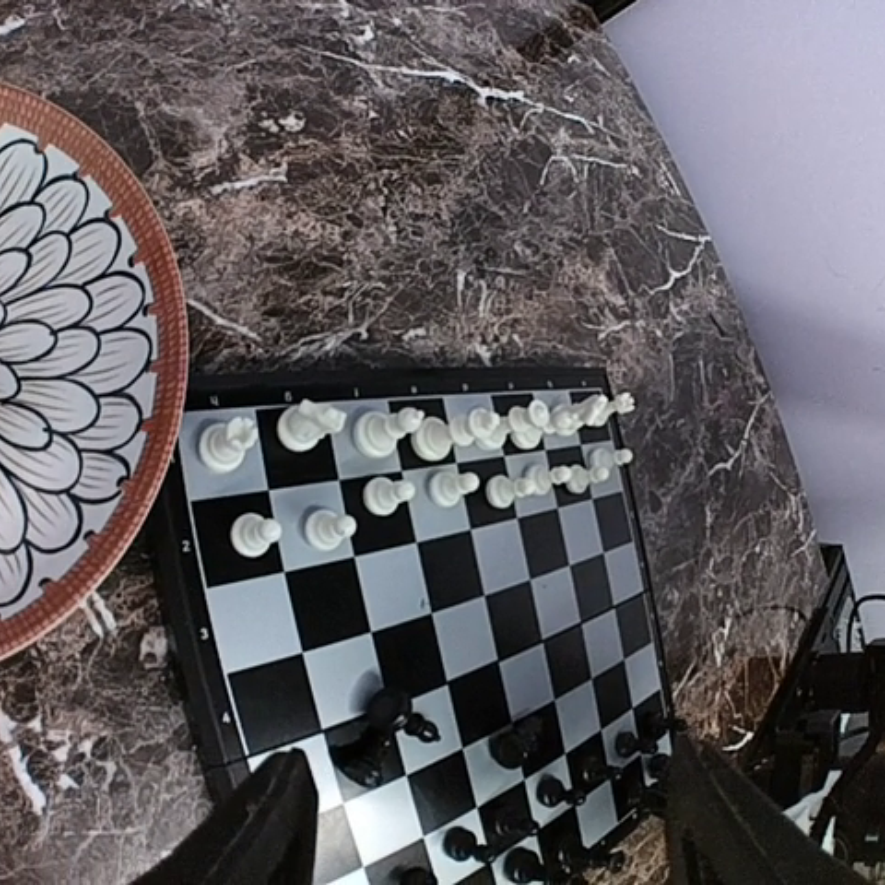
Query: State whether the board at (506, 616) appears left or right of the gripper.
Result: right
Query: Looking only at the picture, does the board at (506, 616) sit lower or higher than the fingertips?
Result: higher
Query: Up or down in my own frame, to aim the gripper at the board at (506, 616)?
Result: down
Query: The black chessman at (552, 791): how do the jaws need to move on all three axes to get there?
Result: right: 3.5 cm / down: 18.5 cm / forward: 12.5 cm
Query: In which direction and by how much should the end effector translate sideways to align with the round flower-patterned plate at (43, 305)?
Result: left: 16.1 cm
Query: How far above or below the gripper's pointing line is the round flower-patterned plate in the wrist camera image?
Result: up: 5.6 cm
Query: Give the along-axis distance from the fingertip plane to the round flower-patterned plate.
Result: 13.1 cm
